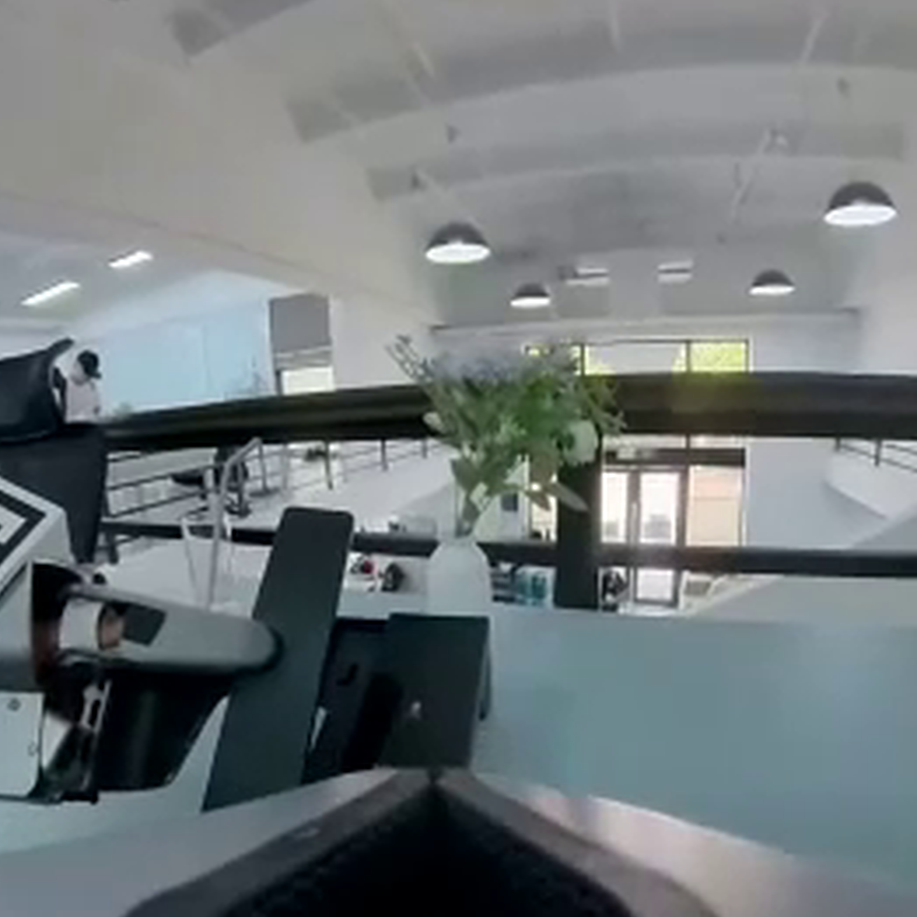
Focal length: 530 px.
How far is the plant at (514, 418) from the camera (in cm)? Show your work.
True span ~ 14.9 cm
Edge pixels: (442, 434), (606, 399)
Span in the image = sqrt((606 - 442)**2 + (434 - 399)**2) = 168 px
Distance from the camera = focal length * true span / span in the image = 530 * 14.9 / 168 = 47.0 cm
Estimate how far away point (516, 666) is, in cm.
50.8
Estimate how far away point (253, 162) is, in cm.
406.5
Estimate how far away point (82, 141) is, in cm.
276.1
